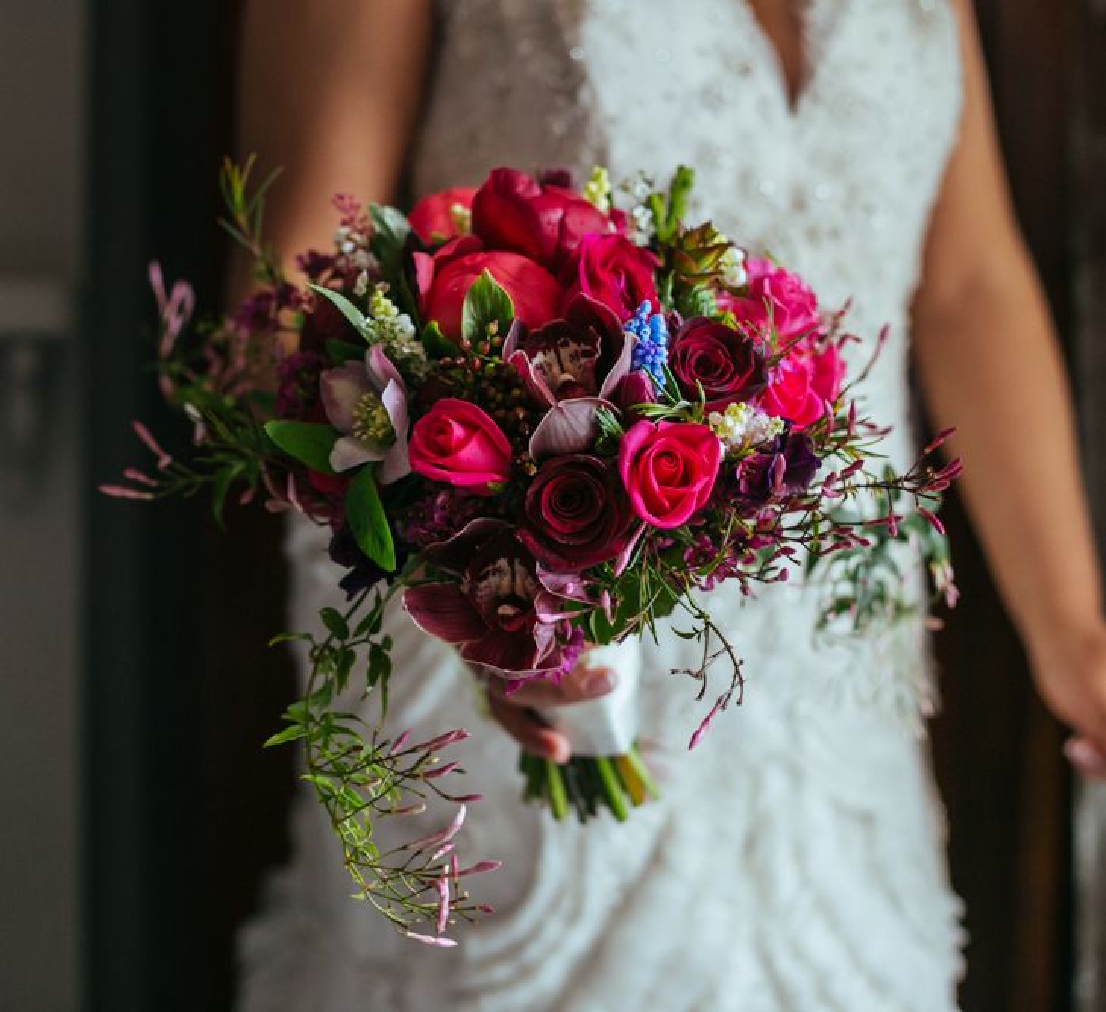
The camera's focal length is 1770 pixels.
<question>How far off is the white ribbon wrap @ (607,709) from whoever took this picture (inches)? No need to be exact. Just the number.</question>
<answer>41</answer>
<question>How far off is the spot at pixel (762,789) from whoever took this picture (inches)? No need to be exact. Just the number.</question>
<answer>49</answer>
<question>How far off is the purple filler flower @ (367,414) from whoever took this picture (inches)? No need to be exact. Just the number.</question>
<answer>34</answer>
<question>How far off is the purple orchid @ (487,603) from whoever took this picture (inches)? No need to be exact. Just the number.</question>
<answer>33</answer>
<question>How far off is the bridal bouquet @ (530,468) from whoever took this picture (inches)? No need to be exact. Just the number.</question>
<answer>32</answer>
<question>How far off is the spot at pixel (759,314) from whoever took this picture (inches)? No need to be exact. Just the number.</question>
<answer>36</answer>
